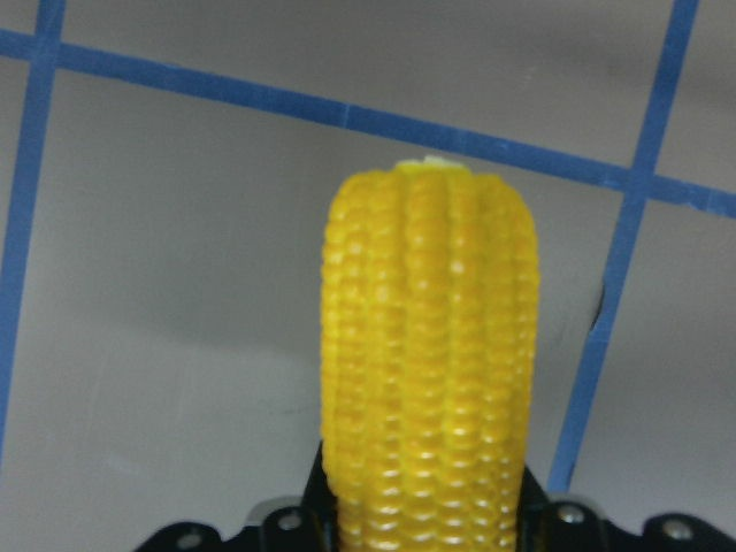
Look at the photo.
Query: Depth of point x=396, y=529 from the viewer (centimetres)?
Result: 11.3 centimetres
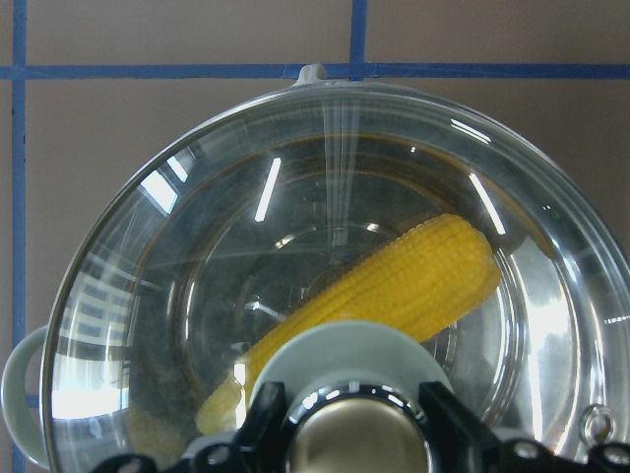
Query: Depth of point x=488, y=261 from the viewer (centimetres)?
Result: 22.0 centimetres
